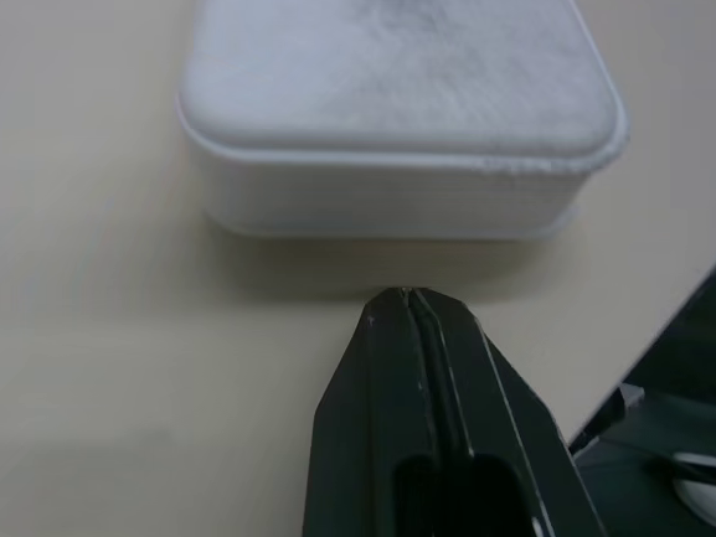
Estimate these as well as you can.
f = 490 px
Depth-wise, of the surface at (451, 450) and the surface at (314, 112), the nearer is the surface at (451, 450).
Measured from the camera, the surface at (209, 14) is 0.088 metres away.
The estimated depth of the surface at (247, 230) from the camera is 0.091 metres.
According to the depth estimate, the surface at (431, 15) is 0.088 metres from the camera.
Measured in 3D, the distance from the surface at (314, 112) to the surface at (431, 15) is 0.032 metres.
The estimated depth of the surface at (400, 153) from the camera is 0.077 metres.
